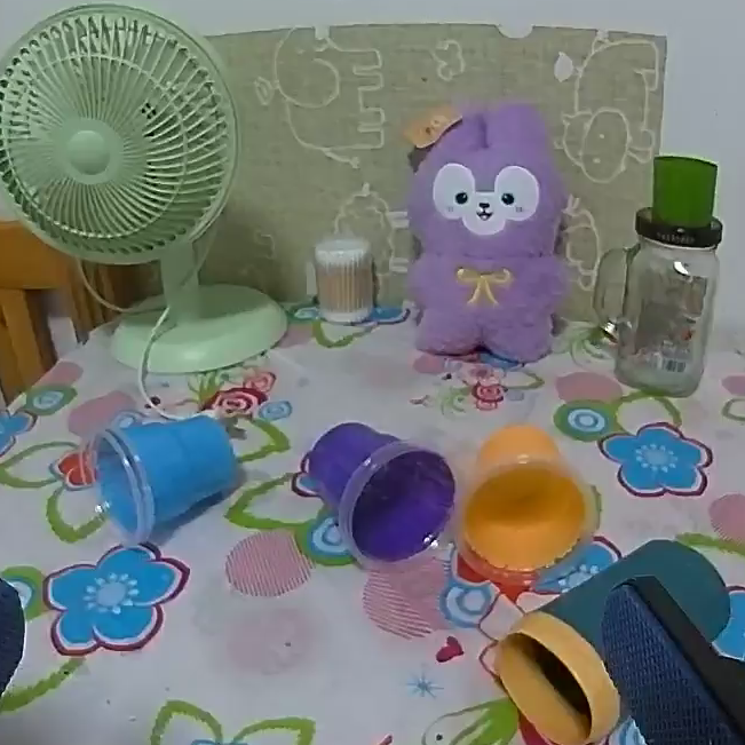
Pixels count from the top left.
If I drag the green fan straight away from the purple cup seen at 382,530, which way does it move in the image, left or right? left
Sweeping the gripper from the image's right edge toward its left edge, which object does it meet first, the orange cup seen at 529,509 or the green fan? the orange cup
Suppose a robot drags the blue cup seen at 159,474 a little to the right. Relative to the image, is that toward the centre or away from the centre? toward the centre
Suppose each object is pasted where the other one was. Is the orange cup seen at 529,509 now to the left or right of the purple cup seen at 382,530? left
